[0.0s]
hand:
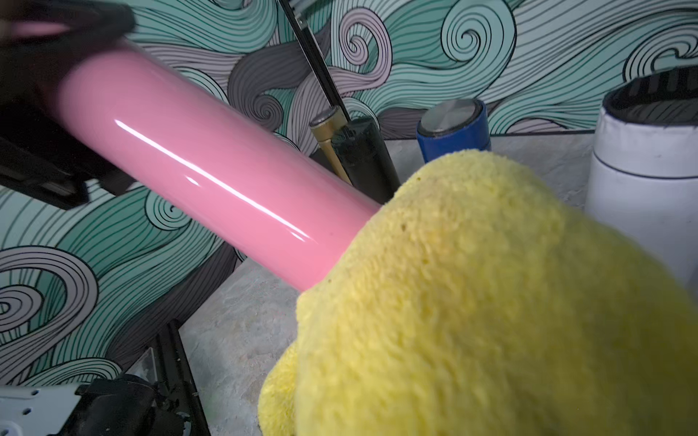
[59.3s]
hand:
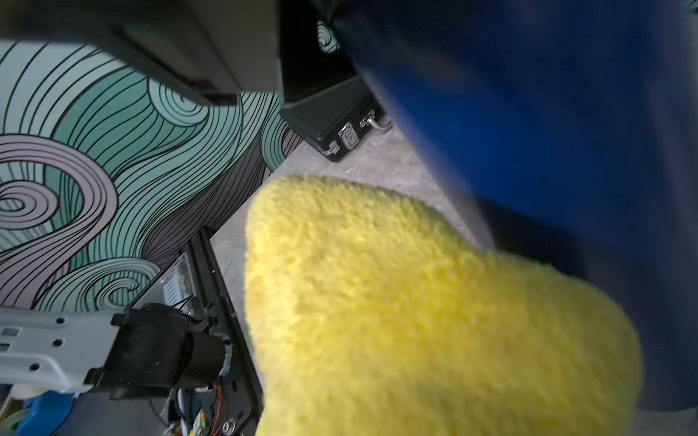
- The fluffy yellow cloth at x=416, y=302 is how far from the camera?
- 47 millimeters
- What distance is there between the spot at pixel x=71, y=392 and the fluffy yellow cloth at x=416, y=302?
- 344 millimeters
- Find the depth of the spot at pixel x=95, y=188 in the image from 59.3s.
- 442 millimeters
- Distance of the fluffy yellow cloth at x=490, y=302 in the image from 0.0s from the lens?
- 48 millimeters
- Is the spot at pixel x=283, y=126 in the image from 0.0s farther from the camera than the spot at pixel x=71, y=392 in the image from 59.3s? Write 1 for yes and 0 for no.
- 1
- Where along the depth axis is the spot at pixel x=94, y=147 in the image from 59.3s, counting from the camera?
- 418 millimeters
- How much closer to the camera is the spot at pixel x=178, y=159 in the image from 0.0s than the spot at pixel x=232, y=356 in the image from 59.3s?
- 242 millimeters
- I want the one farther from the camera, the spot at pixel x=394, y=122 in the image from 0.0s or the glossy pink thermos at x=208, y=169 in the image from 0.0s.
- The spot at pixel x=394, y=122 in the image from 0.0s
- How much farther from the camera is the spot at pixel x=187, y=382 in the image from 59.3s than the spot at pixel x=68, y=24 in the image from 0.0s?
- 190 millimeters
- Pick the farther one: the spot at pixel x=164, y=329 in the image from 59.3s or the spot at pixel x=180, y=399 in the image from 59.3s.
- The spot at pixel x=180, y=399 in the image from 59.3s
